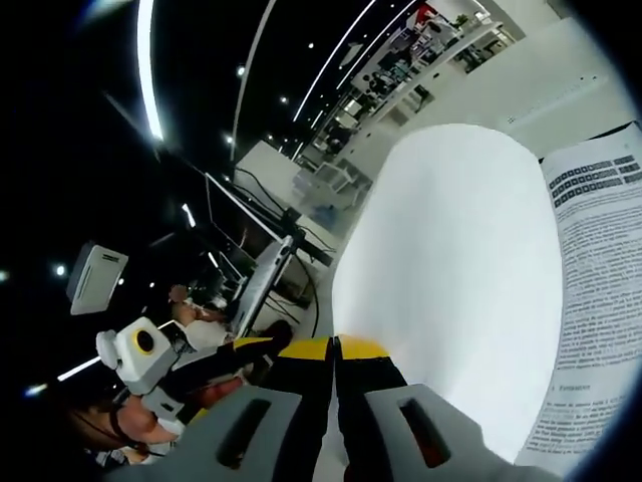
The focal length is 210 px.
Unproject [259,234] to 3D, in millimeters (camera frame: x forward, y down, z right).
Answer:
(492, -27, -168)

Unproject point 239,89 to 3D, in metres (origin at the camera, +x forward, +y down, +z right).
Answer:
(2.485, -2.488, -1.438)

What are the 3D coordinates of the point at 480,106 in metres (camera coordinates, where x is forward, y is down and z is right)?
(0.305, -0.311, 0.340)

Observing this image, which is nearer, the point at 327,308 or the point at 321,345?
the point at 321,345

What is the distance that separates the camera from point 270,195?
4.17 m

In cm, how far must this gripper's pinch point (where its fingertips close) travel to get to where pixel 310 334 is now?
29.5

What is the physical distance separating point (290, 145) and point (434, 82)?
376.9cm

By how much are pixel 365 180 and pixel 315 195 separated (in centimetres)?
118.4

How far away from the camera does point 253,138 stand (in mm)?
4163

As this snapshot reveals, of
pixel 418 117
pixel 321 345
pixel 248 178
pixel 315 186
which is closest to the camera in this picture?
pixel 321 345

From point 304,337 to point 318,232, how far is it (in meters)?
1.64

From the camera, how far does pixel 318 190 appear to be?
12.100ft

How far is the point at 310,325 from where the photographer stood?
1.374 ft

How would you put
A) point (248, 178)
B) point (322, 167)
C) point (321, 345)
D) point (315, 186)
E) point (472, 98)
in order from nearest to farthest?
point (321, 345) < point (472, 98) < point (322, 167) < point (315, 186) < point (248, 178)

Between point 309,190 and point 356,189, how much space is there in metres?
1.07

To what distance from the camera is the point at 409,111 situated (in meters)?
2.54

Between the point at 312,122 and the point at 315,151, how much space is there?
84.1 cm

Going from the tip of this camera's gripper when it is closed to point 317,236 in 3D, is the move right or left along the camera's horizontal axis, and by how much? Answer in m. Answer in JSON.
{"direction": "left", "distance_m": 0.115}

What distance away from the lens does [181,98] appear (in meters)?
1.83

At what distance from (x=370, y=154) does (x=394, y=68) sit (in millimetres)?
3507

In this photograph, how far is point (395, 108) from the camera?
7.889 feet

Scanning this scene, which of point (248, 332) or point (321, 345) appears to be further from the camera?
point (248, 332)

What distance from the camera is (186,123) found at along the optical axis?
226.8cm

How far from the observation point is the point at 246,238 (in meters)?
0.57

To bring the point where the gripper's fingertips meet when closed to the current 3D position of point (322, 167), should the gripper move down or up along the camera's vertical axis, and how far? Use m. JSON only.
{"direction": "up", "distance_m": 1.280}

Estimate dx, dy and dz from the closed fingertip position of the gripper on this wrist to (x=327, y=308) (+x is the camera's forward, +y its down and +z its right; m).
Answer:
(0.277, 0.062, -0.007)
